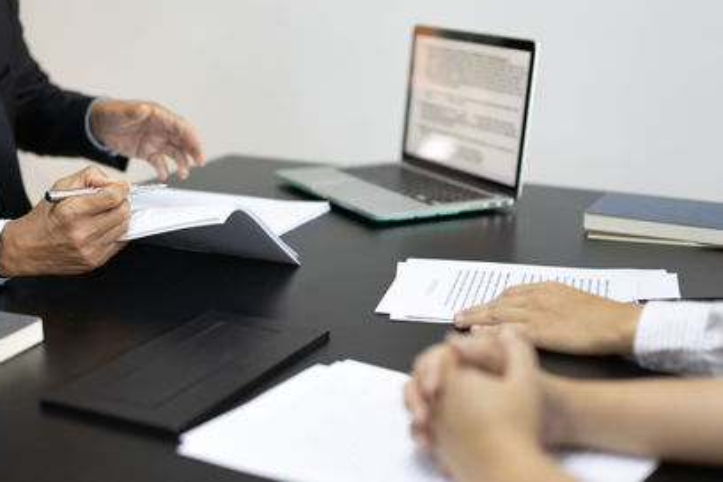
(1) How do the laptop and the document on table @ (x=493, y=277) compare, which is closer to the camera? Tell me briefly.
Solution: the document on table
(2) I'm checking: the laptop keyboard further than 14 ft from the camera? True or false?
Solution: false
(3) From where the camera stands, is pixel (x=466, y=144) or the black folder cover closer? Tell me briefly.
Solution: The black folder cover sits closer.
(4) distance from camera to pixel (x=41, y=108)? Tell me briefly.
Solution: It's 6.5 ft away.
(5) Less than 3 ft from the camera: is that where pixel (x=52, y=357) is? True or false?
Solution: false
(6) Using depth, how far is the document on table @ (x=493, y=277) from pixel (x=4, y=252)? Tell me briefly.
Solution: Estimated: 1.6 ft.
